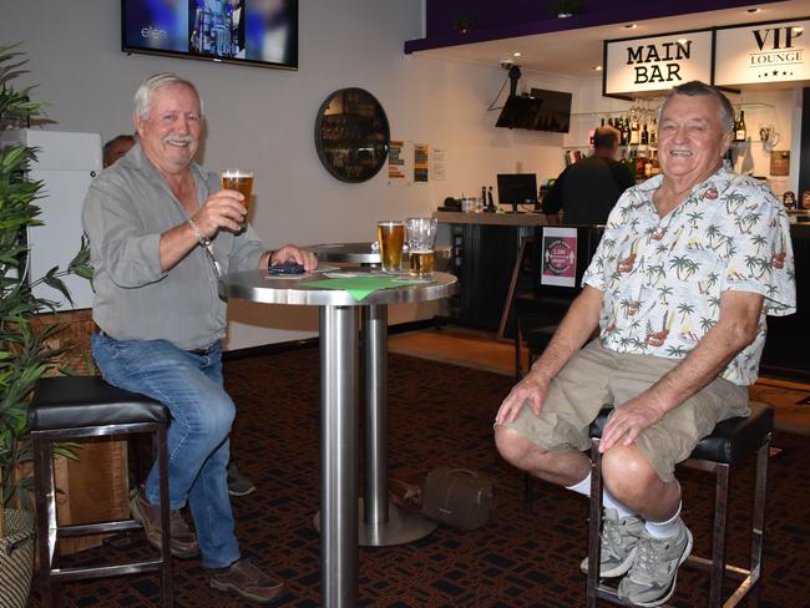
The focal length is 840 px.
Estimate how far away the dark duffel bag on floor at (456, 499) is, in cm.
299.4
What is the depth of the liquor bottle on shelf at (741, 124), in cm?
759.4
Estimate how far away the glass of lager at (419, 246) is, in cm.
233.2
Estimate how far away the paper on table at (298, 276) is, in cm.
232.4
